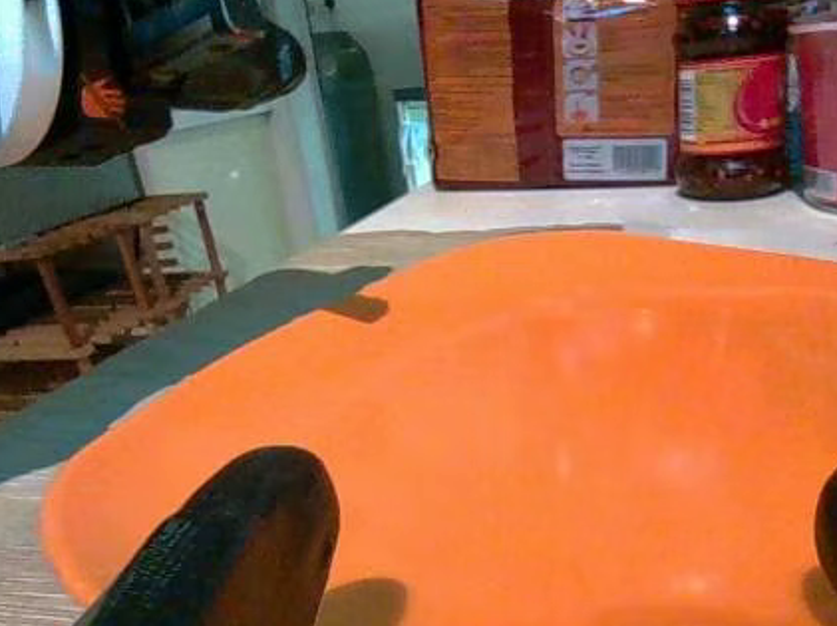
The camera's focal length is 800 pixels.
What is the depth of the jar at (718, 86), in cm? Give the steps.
Physical span ≈ 5.6 cm
Edge pixels: (678, 86), (784, 86)
Span in the image = 784 − 678 = 106 px
Distance from the camera = focal length × physical span / span in the image = 800 × 5.6 / 106 = 42.3 cm
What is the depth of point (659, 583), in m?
0.131
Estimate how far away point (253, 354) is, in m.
0.221
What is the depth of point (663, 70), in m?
0.473
